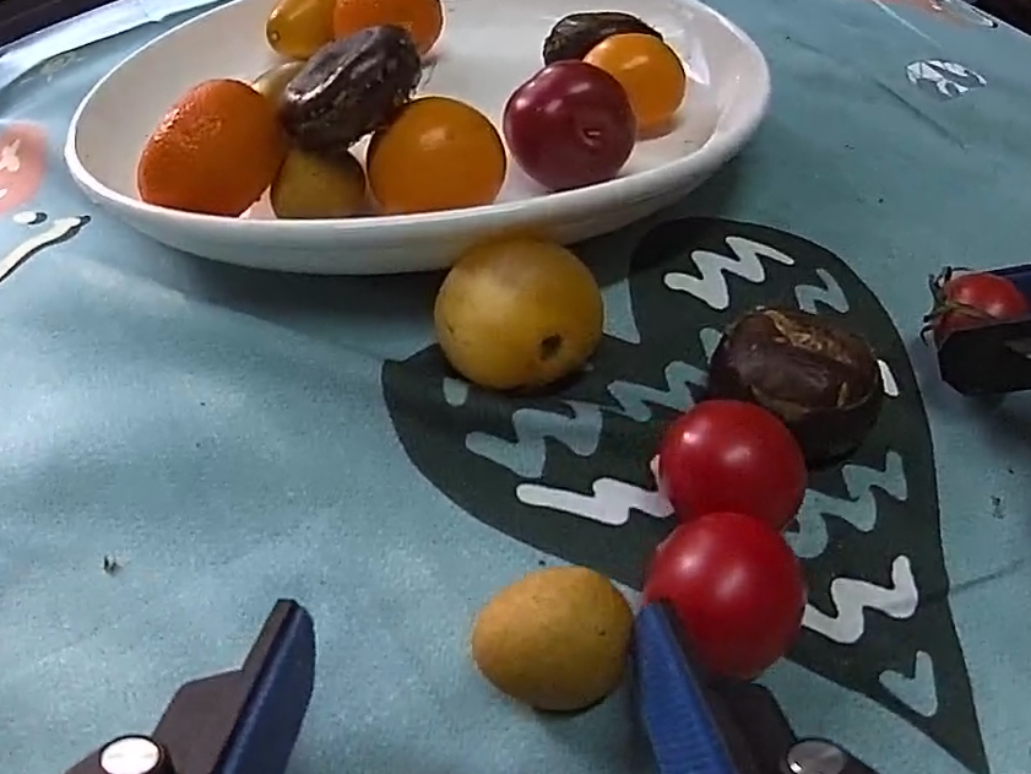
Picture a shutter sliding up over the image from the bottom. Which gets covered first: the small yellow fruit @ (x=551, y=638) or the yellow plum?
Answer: The small yellow fruit.
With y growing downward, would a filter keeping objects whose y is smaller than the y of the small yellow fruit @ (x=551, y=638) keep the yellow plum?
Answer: Yes.
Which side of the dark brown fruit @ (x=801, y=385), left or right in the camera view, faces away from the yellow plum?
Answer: Right.
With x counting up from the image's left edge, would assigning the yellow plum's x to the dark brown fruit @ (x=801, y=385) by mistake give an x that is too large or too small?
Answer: Too small.
